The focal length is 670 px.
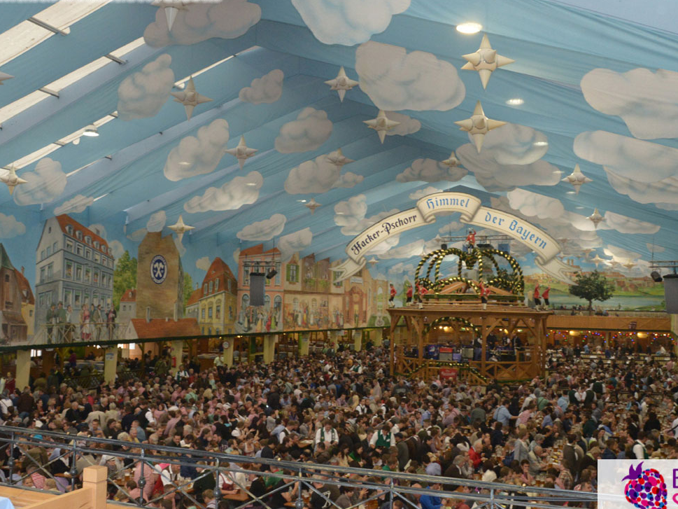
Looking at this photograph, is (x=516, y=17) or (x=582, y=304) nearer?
(x=516, y=17)

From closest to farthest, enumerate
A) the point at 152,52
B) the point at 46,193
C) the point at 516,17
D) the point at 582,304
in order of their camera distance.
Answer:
the point at 516,17 < the point at 152,52 < the point at 46,193 < the point at 582,304

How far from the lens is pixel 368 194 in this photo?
1002 inches

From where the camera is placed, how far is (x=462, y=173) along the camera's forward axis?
72.0ft

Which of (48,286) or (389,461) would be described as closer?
(389,461)

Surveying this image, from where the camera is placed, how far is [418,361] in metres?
22.7

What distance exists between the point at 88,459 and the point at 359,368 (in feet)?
53.1

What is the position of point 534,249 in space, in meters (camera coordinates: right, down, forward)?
(5.79, -0.14, 19.53)

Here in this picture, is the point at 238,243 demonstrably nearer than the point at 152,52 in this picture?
No

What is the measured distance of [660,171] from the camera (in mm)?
10441

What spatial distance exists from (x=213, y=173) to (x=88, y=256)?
4368mm

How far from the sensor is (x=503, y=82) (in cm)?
1110

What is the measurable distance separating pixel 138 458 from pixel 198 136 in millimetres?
10427

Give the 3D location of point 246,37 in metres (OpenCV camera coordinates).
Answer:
(-1.79, -4.21, 12.99)

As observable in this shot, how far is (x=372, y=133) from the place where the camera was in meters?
19.0

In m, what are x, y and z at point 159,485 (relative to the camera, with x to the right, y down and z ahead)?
(-2.23, 2.88, 8.43)

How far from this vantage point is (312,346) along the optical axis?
35049mm

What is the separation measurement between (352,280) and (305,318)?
19.6ft

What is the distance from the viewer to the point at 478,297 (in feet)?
75.8

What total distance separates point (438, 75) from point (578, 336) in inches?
1376

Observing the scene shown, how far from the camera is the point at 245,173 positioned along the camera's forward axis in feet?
61.1

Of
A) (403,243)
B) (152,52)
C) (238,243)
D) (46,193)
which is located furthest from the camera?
(403,243)

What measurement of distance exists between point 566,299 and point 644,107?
3873cm
